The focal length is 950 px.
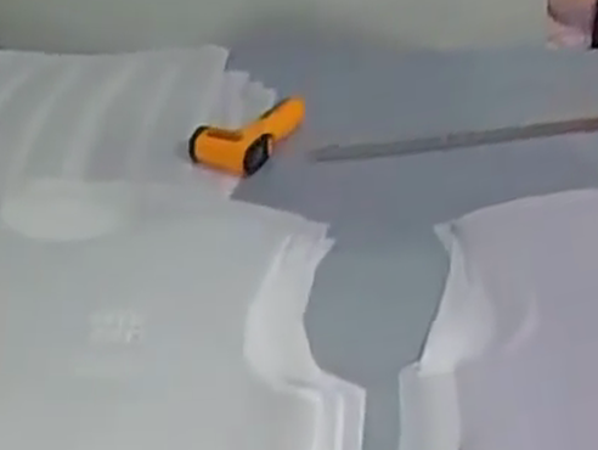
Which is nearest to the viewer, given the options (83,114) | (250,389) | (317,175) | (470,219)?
(250,389)

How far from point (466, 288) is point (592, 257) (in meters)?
0.130

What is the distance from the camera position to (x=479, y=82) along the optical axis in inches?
49.36

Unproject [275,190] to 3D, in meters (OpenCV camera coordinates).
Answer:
(-0.026, -0.038, 1.047)

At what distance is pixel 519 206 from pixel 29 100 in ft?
2.355

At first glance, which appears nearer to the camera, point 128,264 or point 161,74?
point 128,264

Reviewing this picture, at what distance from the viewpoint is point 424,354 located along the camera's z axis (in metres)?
0.843

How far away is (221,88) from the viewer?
51.97 inches

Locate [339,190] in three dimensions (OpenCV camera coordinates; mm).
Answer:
(45, -39, 1060)

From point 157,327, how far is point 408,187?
334mm

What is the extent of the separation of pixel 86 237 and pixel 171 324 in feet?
0.493

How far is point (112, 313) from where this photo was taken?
93.4cm

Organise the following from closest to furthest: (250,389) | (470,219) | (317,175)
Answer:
(250,389) < (470,219) < (317,175)

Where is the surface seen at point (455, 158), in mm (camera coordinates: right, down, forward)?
(180, -77, 1111)

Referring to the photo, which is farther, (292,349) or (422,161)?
(422,161)

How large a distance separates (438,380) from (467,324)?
0.073 m

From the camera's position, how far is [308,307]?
93.1 centimetres

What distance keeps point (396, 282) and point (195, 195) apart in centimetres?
25.2

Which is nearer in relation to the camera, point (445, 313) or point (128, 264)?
point (445, 313)

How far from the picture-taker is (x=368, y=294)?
3.091ft

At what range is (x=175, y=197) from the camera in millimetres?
1060

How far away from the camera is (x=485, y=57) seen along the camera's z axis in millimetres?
1250

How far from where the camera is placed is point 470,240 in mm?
935
